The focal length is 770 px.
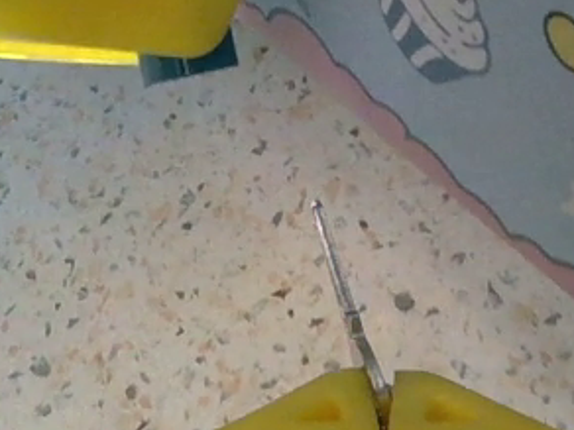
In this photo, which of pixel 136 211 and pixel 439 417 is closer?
pixel 439 417

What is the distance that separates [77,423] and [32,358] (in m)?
0.02

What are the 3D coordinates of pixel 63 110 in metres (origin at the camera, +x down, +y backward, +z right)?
(-0.025, -0.184, -0.052)

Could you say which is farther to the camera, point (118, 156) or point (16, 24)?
point (118, 156)

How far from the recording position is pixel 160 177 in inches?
6.52

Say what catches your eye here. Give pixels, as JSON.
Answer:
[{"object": "key", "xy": [344, 289]}]

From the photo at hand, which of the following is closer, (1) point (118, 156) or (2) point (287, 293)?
(2) point (287, 293)

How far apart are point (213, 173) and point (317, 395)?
0.08 meters

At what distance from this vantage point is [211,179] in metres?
0.16

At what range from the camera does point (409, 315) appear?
134mm

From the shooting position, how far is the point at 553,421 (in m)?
0.12

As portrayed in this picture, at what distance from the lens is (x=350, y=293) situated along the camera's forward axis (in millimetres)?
139

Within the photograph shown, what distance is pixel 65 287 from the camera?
0.530ft

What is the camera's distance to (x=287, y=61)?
6.59 inches

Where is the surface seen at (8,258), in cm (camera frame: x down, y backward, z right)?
(0.9, -17.0, -5.8)

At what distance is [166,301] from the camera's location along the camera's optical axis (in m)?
0.15
